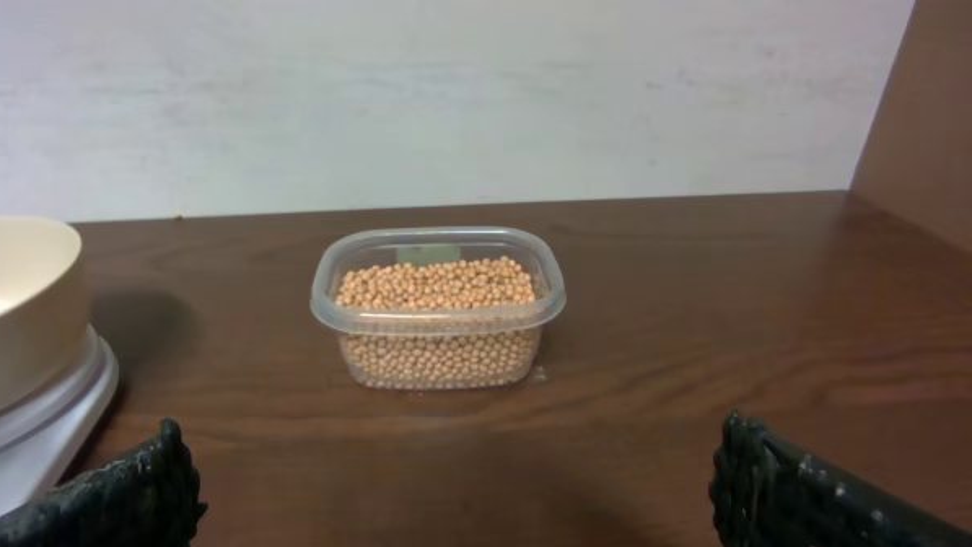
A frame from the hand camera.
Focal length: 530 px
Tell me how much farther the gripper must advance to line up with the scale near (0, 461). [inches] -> Approximately 5.5 inches.
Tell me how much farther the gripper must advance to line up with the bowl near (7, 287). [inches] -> Approximately 9.7 inches.
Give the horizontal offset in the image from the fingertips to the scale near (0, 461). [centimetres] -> About 23.6 centimetres left, I think.
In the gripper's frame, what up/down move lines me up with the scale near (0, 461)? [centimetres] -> The gripper should go 12.6 centimetres down.
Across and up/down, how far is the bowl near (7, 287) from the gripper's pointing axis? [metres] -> Go 0.297 metres left and 0.073 metres down.
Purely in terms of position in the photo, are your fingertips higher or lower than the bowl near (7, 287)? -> The fingertips are lower in the photo.
